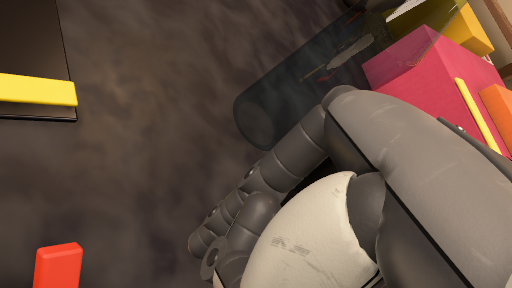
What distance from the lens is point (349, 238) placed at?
74 mm

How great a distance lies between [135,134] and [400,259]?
278 millimetres

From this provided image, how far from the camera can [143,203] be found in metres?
0.29

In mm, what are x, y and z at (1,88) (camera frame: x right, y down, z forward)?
(-160, -35, 251)

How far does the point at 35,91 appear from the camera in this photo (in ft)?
0.87

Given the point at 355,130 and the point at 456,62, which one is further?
the point at 456,62

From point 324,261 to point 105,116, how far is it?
0.26m

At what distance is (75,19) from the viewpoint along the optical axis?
323 millimetres

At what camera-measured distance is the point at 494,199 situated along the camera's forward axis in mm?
60

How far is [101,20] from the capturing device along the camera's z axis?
1.120 ft

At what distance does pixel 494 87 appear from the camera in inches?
25.62

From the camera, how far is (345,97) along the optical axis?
0.356 feet

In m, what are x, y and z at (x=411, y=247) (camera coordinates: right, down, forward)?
(0.024, 0.016, 0.063)

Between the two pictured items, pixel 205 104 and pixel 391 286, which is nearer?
pixel 391 286

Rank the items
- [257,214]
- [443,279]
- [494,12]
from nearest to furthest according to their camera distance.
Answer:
[443,279]
[257,214]
[494,12]

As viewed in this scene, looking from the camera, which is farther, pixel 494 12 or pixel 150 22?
pixel 494 12

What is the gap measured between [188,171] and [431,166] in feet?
0.92

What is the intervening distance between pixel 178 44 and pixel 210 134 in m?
0.10

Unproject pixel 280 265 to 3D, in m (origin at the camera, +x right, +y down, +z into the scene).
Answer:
(0.005, 0.024, 0.080)

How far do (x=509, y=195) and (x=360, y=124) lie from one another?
37 millimetres

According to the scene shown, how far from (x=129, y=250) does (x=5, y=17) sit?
0.18 m

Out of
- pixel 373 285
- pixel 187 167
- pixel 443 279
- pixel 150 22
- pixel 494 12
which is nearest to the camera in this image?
pixel 443 279

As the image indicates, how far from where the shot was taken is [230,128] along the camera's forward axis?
1.293ft
